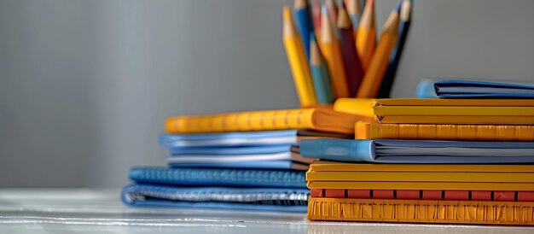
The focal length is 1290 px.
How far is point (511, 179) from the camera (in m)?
0.960
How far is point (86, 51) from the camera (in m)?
1.562
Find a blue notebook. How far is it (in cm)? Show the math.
Position in the image: (217, 198)
Opposite edges: (121, 195), (307, 200)
Size in pixels = √((307 − 121)² + (200 − 195)²) = 186 px
Physical size ≈ 16.6 cm
Distance = focal length × physical size / size in pixels = 1290 × 16.6 / 186 = 115.1 cm
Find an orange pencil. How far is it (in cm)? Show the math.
Position in the image: (333, 55)
Opposite edges: (322, 6), (342, 96)
Size in pixels = √((342 − 322)² + (96 − 6)²) = 92 px
Physical size ≈ 8.9 cm
Distance = focal length × physical size / size in pixels = 1290 × 8.9 / 92 = 124.8 cm
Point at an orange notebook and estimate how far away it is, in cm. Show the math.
Position in the image: (267, 121)
Opposite edges: (165, 123), (374, 119)
Size in pixels = √((374 − 165)² + (123 − 119)²) = 209 px
Physical size ≈ 18.3 cm
Distance = focal length × physical size / size in pixels = 1290 × 18.3 / 209 = 113.0 cm
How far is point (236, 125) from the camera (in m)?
1.166
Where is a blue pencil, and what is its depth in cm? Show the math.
Position in the image: (320, 73)
Opposite edges: (311, 32), (327, 103)
Size in pixels = √((327 − 311)² + (103 − 32)²) = 73 px
Physical size ≈ 6.9 cm
Distance = focal length × physical size / size in pixels = 1290 × 6.9 / 73 = 121.9 cm
